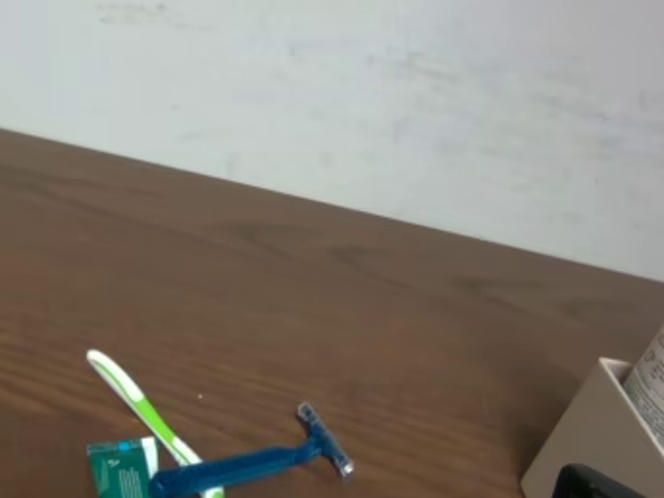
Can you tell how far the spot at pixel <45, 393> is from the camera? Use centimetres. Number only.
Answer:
31.8
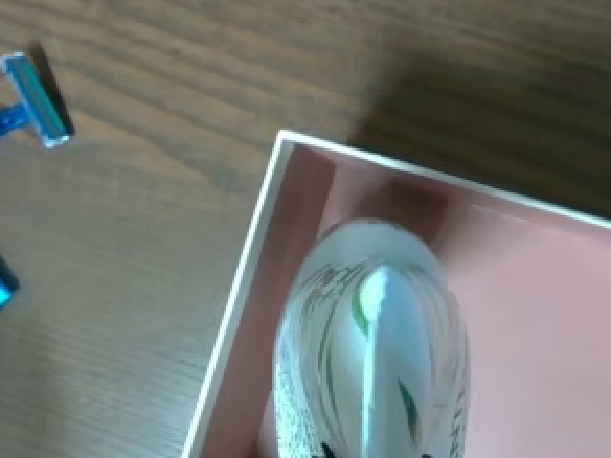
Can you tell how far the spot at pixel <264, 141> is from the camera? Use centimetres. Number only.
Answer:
30.7
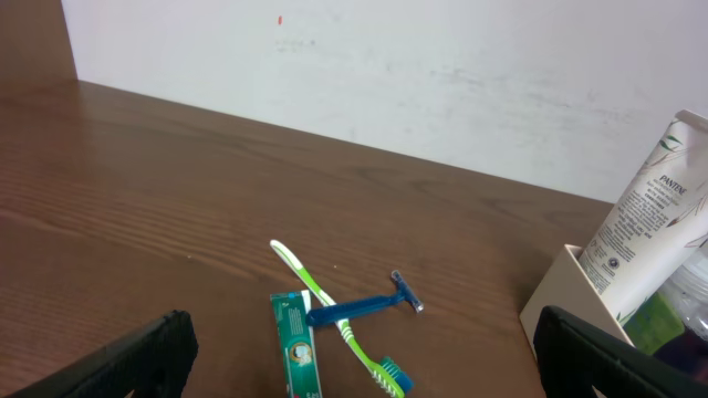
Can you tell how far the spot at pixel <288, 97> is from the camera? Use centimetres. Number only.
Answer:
59.7
